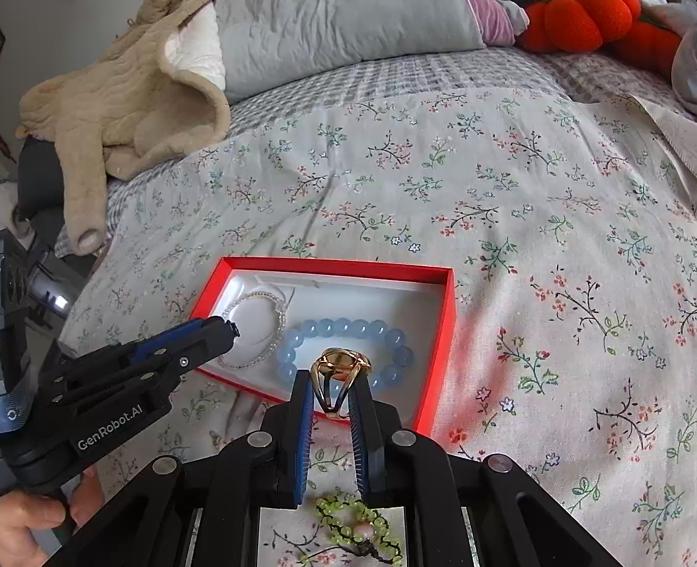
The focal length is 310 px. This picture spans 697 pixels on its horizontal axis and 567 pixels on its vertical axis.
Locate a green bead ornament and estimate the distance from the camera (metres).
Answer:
[356,526], 0.143 metres

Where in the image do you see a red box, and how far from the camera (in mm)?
(442, 348), 153 mm

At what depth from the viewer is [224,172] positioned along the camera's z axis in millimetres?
442

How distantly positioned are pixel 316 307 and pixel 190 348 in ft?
0.281

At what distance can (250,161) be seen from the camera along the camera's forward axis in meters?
0.421

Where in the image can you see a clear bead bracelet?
(254, 302)

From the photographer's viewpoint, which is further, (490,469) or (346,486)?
(346,486)

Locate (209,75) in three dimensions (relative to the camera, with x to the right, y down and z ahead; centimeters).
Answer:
(-27.0, -42.5, 48.5)

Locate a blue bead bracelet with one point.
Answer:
[345,330]

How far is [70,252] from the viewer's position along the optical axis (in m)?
0.845

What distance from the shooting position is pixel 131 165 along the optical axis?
2.359 ft

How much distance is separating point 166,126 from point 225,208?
47.2 centimetres

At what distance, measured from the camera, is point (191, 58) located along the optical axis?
0.487 metres

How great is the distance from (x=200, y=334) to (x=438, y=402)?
146 mm

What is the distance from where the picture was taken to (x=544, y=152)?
0.877 feet

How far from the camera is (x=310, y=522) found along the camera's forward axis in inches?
5.98

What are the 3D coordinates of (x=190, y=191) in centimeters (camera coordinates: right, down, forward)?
(-26.8, -16.2, 47.6)

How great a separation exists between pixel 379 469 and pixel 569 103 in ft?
1.482

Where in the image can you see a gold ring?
(338, 366)

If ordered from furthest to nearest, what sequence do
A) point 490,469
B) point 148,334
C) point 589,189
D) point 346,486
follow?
point 148,334 > point 589,189 > point 346,486 > point 490,469

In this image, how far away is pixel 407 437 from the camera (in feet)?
0.245

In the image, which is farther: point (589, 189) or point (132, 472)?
point (589, 189)
